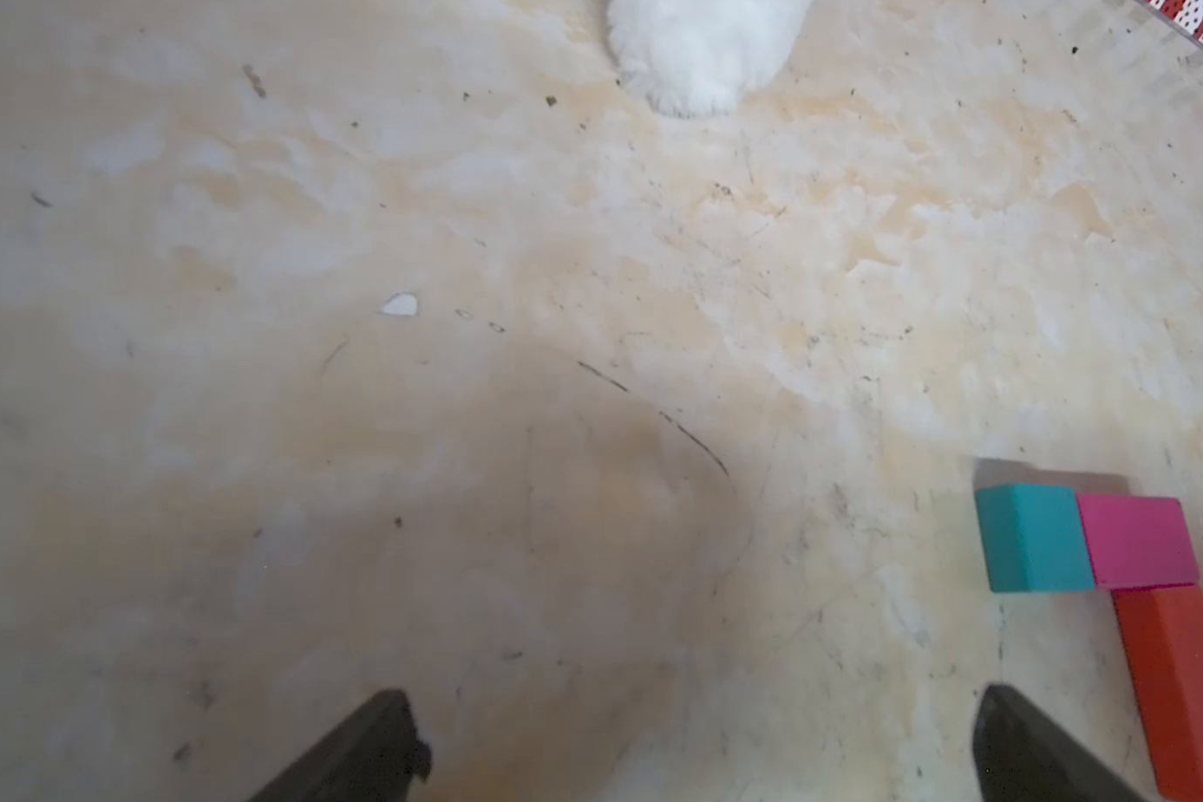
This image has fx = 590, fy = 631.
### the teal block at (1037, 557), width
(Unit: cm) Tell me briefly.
Approximately 3.2 cm.

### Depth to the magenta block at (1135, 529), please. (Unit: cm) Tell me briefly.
Estimated at 19.8 cm.

